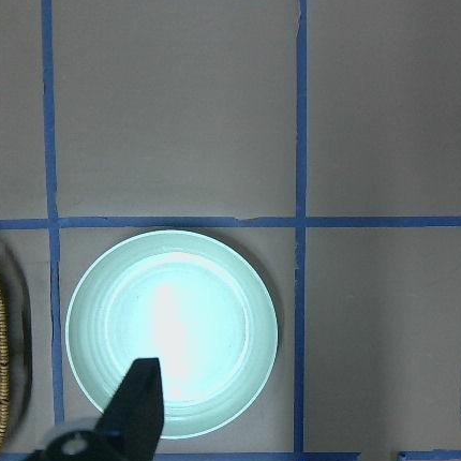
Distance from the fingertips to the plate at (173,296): 342 millimetres.
